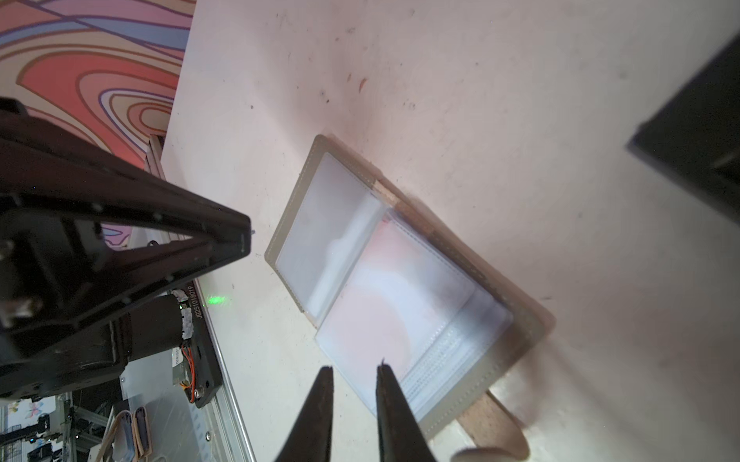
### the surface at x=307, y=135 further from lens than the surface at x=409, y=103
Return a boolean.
true

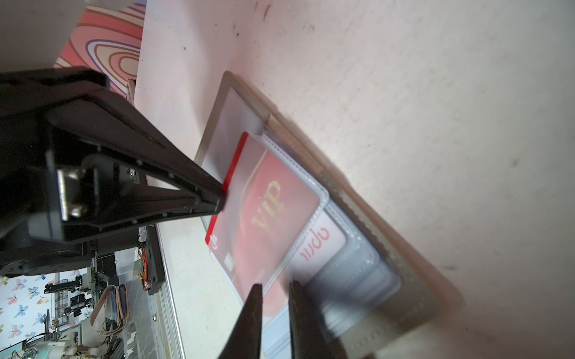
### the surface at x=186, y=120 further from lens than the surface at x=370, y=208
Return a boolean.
true

